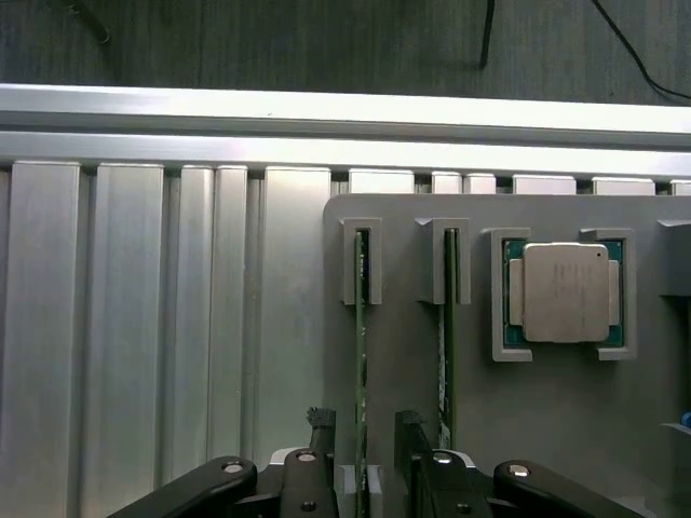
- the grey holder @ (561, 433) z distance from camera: 7.7 inches
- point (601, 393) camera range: 7.7 inches
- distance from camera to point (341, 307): 7.7 inches
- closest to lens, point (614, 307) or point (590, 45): Point (614, 307)
